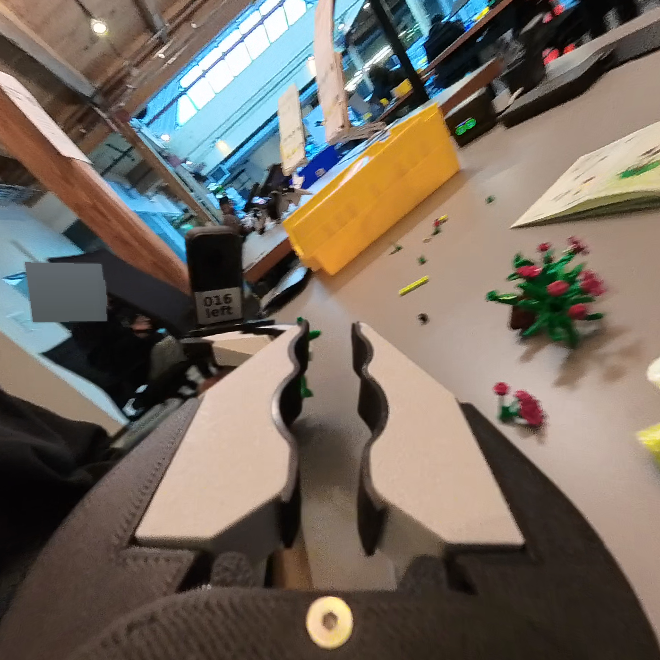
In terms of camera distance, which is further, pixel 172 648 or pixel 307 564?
pixel 307 564

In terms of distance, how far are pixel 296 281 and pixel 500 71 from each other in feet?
2.298

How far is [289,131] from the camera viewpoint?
2.643 metres

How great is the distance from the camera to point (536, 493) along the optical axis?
0.069 meters

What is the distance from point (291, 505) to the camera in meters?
0.068

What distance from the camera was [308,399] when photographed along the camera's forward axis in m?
0.360

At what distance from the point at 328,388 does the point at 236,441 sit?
0.897ft

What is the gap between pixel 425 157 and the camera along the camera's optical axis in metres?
0.602

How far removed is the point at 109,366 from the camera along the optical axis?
1.387 m

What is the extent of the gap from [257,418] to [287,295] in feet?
2.228

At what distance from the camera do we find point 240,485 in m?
0.070

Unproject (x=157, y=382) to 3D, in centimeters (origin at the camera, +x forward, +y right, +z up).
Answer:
(75.8, -34.7, -11.1)

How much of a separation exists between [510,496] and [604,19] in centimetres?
301.0

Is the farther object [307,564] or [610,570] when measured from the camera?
[307,564]

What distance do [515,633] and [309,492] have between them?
22.4 cm

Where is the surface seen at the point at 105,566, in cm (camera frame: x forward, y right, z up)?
(5.7, -3.5, -3.7)

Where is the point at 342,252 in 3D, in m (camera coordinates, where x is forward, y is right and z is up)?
(0.626, 0.020, 0.120)

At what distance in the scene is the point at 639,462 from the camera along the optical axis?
0.466 feet

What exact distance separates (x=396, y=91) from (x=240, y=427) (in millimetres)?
4888

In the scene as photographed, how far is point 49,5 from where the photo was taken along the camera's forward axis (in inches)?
156.09
